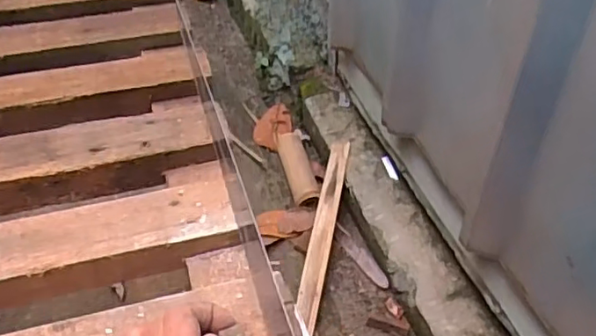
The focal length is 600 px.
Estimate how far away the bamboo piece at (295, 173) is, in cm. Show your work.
Edges: (286, 132), (309, 201)
Real size ≈ 13.6 cm
Size in the image = √((309 − 286)² + (201 − 132)²) = 73 px
Depth = focal length × real size ÷ size in the image = 600 × 13.6 ÷ 73 = 111.8 cm
